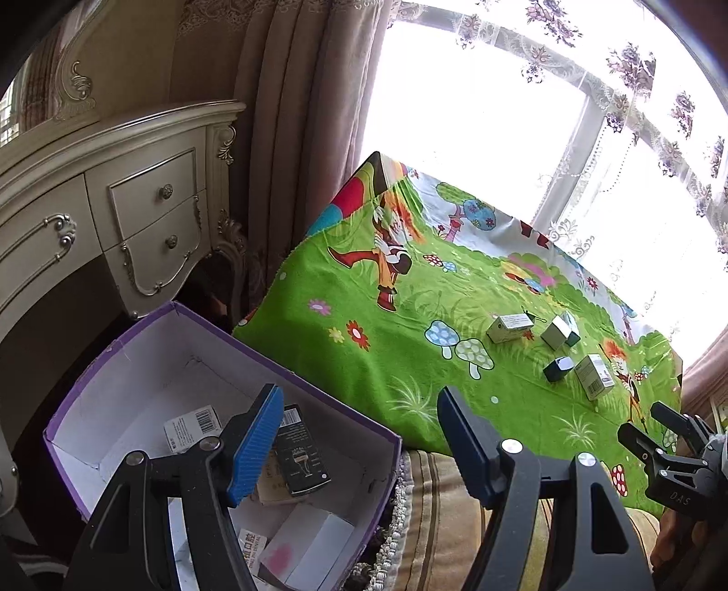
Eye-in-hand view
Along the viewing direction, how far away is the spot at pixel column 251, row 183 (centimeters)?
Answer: The depth is 57.6 centimeters.
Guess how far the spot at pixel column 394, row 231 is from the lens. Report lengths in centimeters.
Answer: It's about 46.6 centimeters away.
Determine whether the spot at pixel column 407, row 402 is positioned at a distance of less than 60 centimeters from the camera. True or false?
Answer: True.
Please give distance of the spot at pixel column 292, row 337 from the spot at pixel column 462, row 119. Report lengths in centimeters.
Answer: My estimate is 68.2 centimeters.
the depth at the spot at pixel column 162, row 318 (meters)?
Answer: Somewhere near 0.274 meters.
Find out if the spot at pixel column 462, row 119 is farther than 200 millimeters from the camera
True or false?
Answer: True.
